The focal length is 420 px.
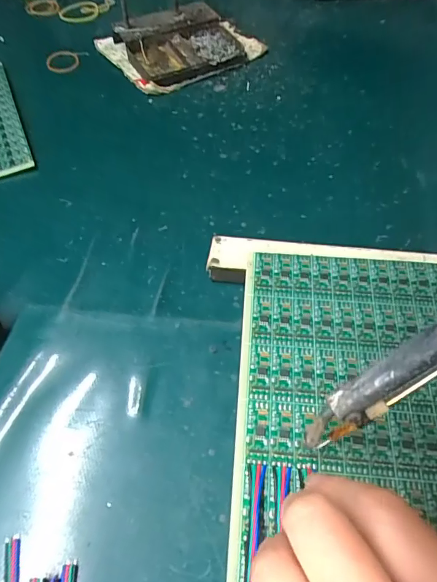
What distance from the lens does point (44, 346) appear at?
0.261 metres

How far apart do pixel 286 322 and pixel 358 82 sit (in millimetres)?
308

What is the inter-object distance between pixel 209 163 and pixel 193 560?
287 millimetres

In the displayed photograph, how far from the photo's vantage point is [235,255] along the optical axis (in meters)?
0.282

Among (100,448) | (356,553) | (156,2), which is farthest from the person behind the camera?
(156,2)

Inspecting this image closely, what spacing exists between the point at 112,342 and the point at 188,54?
32.9 cm

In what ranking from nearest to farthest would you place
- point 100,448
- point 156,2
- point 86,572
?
point 86,572 → point 100,448 → point 156,2

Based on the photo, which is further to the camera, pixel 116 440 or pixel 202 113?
pixel 202 113

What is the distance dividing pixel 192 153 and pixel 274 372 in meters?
0.222

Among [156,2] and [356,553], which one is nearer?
[356,553]

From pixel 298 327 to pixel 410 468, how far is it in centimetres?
9.0

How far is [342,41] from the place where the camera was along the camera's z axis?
0.475 metres

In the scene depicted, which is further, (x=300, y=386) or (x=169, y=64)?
(x=169, y=64)

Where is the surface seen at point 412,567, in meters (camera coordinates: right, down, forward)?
(0.057, 0.082, 0.123)

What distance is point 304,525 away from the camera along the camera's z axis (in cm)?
13.3

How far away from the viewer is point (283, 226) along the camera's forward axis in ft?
1.059

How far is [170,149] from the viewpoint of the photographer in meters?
0.367

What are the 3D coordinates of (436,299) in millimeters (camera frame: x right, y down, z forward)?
(131, 5, 252)

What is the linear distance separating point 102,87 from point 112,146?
0.295 ft

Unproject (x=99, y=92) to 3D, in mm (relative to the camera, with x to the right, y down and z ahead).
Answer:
(-117, -196, 413)

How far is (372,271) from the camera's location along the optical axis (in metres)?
0.263

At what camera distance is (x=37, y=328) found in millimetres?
268

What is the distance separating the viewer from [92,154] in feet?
1.186
